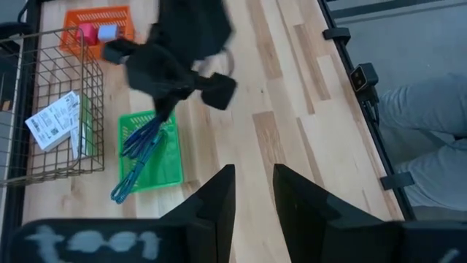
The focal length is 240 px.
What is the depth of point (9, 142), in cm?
48.8
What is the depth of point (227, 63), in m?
0.558
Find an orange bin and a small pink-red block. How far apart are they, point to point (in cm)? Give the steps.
Orange bin: pixel (112, 14), depth ≈ 56.4 cm
Small pink-red block: pixel (90, 30), depth ≈ 56.2 cm
Difference in the image plane ≈ 6.5 cm
Depth difference = 56.4 − 56.2 = 0.2 cm
Distance = √(difference in the image plane² + depth difference²) = √(6.5² + 0.2²) = 6.5 cm
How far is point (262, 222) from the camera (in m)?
0.445
